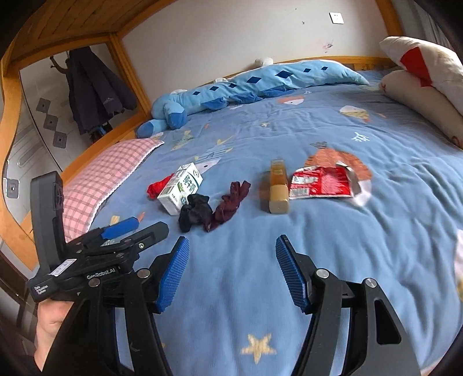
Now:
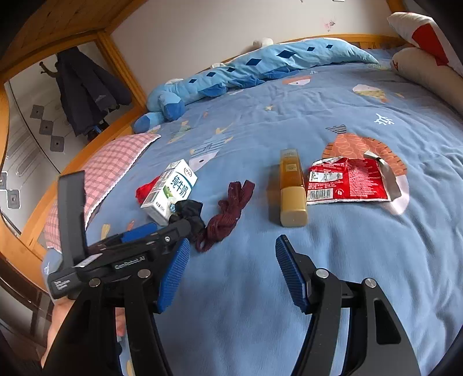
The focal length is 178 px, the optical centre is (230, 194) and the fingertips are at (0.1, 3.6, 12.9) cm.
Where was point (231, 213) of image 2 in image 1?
[233, 203]
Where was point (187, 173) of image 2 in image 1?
[195, 174]
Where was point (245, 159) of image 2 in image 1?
[242, 166]
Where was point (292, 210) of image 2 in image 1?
[278, 200]
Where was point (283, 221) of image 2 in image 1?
[271, 209]
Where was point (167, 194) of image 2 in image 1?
[180, 189]
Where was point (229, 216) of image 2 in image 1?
[232, 204]
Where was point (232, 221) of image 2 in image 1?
[234, 208]
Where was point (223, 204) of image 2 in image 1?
[226, 197]
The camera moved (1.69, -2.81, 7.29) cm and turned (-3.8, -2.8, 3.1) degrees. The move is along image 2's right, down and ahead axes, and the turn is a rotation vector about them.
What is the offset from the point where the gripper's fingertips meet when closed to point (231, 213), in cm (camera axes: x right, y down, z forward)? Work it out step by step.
Match in image 1: (233, 203)
Lens distortion: small
Corrected for the turn = (233, 203) rotated by (3.8, 2.8, -3.1) degrees = (242, 191)
Shift in y = 191 - 213 = -22 px
Pixels from centre = 191 - 194 = -3 px
Depth = (focal length × move down - pixels from centre × move ahead) / shift = (178 × (-2.81) - (-3) × 7.29) / (-22) = (-500.18 - (-21.87)) / (-22) = -478.31 / (-22) = 21.7 cm
Right of the camera = (x - centre x) × depth / focal length = (231 - 230) × 21.7 / 178 = 0.1 cm
Down from the camera = (y - centre y) × depth / focal length = (213 - 194) × 21.7 / 178 = 2.3 cm
From the fingertips = (right, down, depth) - fingertips = (0.1, 2.3, 21.7) - (0.1, 3.6, 12.9) = (0.0, -1.3, 8.8) cm
Between the fingers? no
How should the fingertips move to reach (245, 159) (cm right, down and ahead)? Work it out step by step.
Match in image 1: (242, 166)
Lens distortion: small
Corrected for the turn = (242, 166) rotated by (3.8, 2.8, -3.1) degrees = (249, 153)
Shift in y = 153 - 159 = -6 px, too small to triangulate
Depth by eye ≈ 32.2 cm
Right of the camera = (x - centre x) × depth / focal length = (245 - 230) × 32.2 / 178 = 2.7 cm
Down from the camera = (y - centre y) × depth / focal length = (159 - 194) × 32.2 / 178 = -6.3 cm
From the fingertips = (right, down, depth) - fingertips = (2.7, -6.3, 32.2) - (0.1, 3.6, 12.9) = (2.6, -9.9, 19.3) cm
Between the fingers? no
